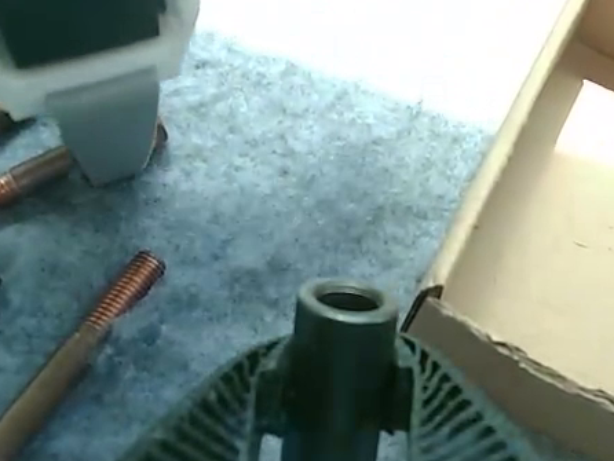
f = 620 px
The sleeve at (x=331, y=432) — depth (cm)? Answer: ~10.7 cm
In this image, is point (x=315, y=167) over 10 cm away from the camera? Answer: yep
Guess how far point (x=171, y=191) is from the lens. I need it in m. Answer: ~0.202 m
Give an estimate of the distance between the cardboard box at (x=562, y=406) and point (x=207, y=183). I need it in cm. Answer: ~12.5 cm
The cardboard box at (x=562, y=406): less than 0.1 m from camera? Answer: nope
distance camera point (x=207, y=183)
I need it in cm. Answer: ~20.3 cm
